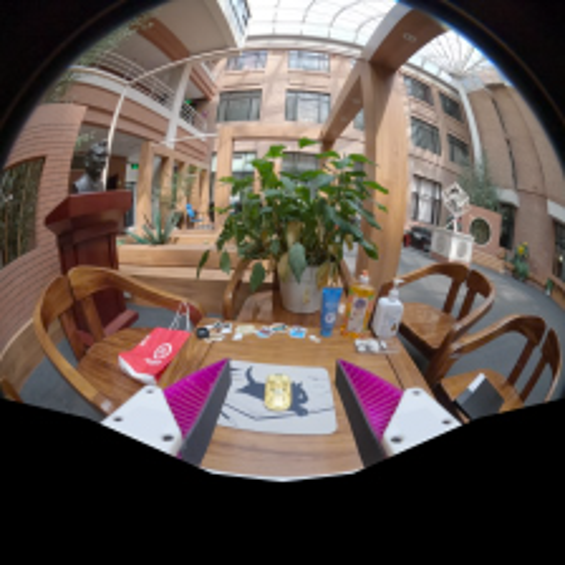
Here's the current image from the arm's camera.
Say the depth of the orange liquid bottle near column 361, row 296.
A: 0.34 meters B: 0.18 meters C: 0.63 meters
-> C
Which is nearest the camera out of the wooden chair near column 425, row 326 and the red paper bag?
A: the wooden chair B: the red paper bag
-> B
